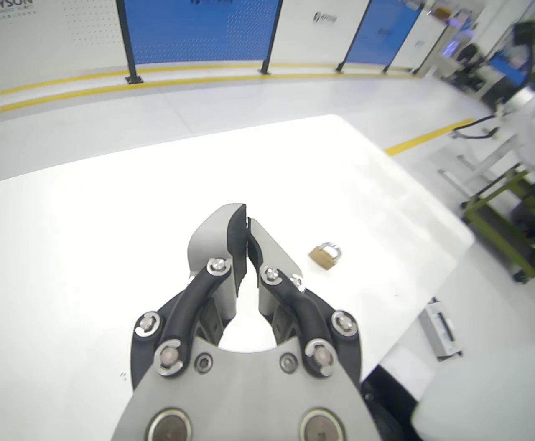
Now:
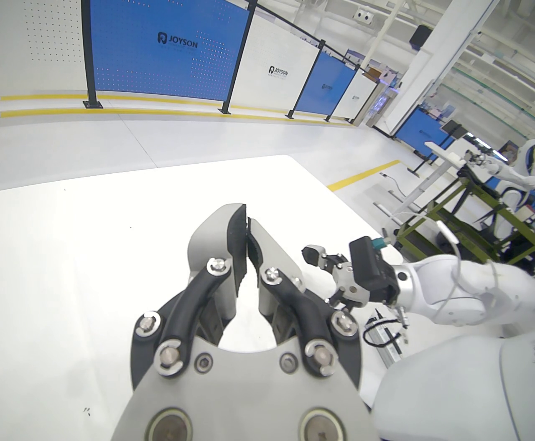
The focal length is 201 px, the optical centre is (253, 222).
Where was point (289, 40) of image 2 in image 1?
out of view
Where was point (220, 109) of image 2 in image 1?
[259, 70]
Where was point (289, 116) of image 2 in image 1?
[338, 70]
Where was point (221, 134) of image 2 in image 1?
[260, 98]
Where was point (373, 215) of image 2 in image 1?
[437, 185]
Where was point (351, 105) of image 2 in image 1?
[414, 53]
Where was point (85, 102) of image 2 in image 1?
[127, 78]
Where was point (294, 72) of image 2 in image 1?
[344, 17]
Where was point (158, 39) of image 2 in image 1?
[191, 0]
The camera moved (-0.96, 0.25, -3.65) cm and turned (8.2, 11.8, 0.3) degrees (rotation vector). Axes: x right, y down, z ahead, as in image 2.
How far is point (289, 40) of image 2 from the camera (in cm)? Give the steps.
Same point in image 1: out of view, so can't triangulate
Depth by eye ≈ 242.8 cm
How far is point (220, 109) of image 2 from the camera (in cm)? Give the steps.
Same point in image 1: (259, 70)
Lens distortion: small
Corrected for the turn = (259, 70) rotated by (-8.2, -11.8, -0.3) degrees = (218, 109)
Disparity in x = 218 - 220 = -2 px, too small to triangulate
Depth by eye ≈ 249.8 cm
